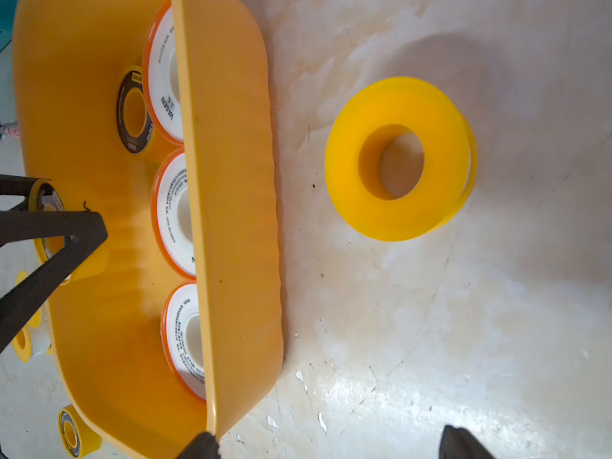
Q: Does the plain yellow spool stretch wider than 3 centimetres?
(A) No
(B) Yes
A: B
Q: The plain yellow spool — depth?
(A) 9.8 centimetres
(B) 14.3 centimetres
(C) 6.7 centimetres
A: B
